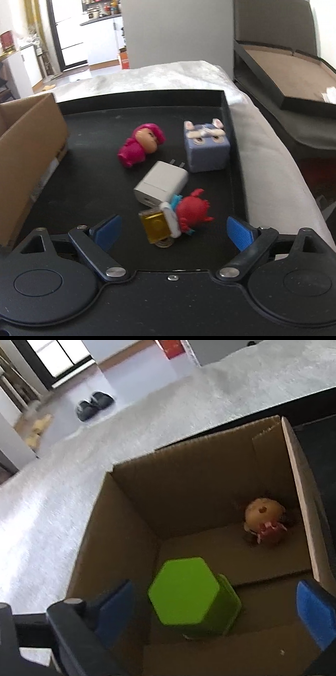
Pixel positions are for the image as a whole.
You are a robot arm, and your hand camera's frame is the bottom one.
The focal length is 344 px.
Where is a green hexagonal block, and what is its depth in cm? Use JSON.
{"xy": [191, 599], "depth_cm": 20.9}
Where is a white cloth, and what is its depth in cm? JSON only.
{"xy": [4, 517], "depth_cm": 55.3}
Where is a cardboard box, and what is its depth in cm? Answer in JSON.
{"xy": [124, 527], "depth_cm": 27.0}
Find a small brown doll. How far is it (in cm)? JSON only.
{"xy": [264, 520], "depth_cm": 25.6}
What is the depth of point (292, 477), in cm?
26.0
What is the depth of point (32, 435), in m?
2.113
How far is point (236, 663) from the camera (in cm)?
21.3
